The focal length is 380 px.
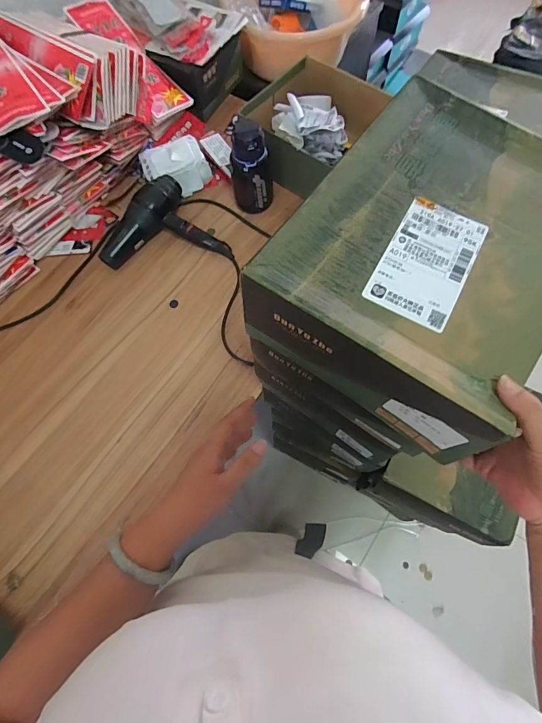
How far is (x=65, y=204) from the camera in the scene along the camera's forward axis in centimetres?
86.8

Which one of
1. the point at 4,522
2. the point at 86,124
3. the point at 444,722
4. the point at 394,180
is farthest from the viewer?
the point at 86,124

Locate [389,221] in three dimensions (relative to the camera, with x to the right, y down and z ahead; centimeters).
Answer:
(11.3, -13.3, 36.6)

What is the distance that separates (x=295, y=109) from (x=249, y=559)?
85.1cm

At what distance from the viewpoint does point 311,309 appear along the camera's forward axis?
320 millimetres

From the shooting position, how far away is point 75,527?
0.668 metres

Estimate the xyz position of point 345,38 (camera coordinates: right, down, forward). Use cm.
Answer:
(21.9, -95.0, 113.1)

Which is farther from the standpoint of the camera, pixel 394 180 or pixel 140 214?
pixel 140 214

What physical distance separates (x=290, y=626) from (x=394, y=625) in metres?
0.065

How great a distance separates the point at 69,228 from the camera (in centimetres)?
90.5

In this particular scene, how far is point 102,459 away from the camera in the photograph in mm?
712

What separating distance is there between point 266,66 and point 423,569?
164.2 centimetres

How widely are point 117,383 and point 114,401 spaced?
0.037 metres

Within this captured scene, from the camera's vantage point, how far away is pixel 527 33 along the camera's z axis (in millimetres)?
1220

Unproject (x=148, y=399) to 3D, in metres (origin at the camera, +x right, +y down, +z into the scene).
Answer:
(-0.240, 0.075, 0.754)

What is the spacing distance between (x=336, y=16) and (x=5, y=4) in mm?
891

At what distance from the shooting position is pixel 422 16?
5.875ft

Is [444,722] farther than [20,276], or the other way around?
[20,276]

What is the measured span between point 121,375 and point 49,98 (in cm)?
53.4

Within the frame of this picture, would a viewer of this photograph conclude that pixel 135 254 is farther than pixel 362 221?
Yes

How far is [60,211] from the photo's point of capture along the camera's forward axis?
2.834 feet

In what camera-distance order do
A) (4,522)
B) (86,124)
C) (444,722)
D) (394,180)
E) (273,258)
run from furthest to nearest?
(86,124) > (4,522) > (394,180) > (273,258) > (444,722)

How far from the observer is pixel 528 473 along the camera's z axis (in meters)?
0.316
